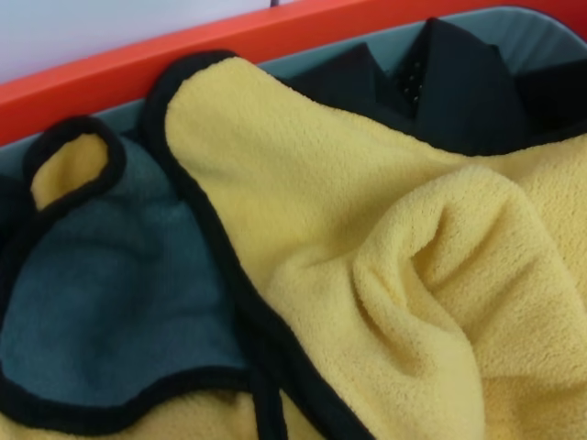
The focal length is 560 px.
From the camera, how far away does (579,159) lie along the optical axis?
0.704 ft

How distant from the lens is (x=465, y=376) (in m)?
0.180

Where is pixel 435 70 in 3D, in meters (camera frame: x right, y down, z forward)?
(0.070, -0.073, 0.268)

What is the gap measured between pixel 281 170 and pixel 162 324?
2.90 inches

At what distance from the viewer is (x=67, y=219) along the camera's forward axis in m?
0.203

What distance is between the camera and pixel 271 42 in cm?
24.0

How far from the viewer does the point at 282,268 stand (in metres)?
0.199

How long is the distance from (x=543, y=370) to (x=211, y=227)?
0.125 meters

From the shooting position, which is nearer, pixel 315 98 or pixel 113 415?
pixel 113 415

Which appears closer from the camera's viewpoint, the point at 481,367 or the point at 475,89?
the point at 481,367

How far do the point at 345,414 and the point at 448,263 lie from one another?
72 mm

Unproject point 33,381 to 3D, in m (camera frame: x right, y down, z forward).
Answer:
(-0.081, 0.051, 0.180)

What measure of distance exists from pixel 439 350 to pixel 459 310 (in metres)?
0.029

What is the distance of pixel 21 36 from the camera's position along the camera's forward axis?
197mm

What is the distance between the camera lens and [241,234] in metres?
0.214

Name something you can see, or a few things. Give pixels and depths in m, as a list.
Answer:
- towel (367, 276): 0.191 m

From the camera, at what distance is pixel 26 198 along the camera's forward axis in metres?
0.219
